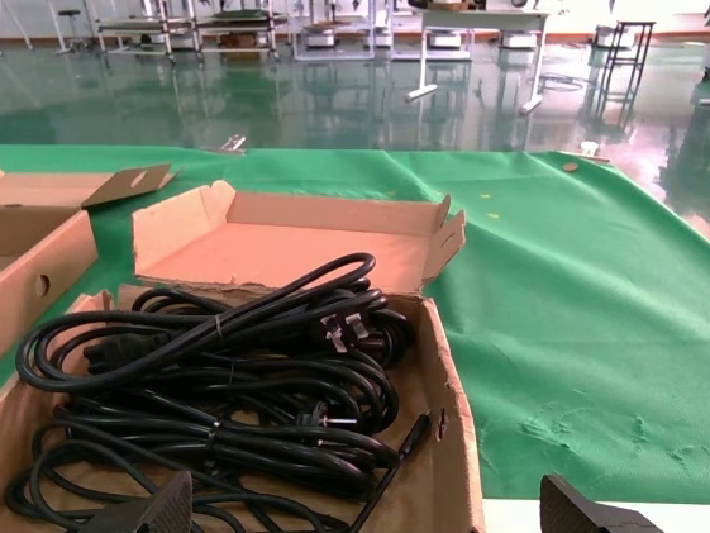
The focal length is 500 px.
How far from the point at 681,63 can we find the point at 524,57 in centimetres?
126.0

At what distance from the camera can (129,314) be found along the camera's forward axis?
0.305 meters

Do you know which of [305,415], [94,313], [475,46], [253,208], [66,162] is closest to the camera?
[305,415]

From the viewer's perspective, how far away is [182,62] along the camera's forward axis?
15.912 feet

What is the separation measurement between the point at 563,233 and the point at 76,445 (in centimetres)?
46.5

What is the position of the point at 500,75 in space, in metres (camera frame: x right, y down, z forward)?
(1.160, -1.524, 4.002)

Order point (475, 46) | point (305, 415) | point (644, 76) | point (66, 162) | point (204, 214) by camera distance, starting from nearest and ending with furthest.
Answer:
point (305, 415)
point (204, 214)
point (66, 162)
point (644, 76)
point (475, 46)

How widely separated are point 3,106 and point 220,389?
4460 mm

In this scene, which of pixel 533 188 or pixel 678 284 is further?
pixel 533 188

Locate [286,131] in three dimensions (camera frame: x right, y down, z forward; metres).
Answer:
(-0.433, -0.854, 3.156)

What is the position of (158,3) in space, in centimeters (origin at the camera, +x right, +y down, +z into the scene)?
(-183.5, -246.0, 465.6)

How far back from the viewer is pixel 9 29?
5.189 metres

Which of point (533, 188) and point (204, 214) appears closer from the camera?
point (204, 214)

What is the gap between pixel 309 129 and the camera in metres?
3.162

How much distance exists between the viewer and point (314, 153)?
72.3 cm

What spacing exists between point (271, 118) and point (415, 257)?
3147 millimetres

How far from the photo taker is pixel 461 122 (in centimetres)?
317.1

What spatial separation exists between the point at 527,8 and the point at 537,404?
307.6 cm

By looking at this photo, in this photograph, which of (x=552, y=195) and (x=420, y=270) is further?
(x=552, y=195)

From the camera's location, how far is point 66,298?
0.428 metres

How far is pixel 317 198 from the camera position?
0.536 m

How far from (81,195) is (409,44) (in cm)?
462.4

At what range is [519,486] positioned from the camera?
0.872 feet
